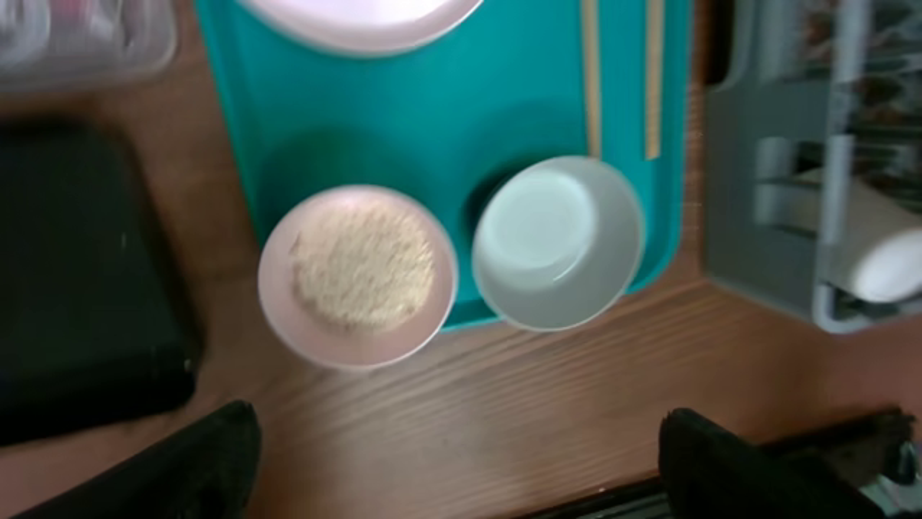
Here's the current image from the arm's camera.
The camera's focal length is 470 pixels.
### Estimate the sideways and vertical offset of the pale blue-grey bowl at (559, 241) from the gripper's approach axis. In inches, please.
It's 2.9 in to the right and 2.8 in down.

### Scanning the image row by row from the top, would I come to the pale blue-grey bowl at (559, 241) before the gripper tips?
Yes.

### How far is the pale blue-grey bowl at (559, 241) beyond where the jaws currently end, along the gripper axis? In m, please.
The pale blue-grey bowl at (559, 241): 0.254 m.

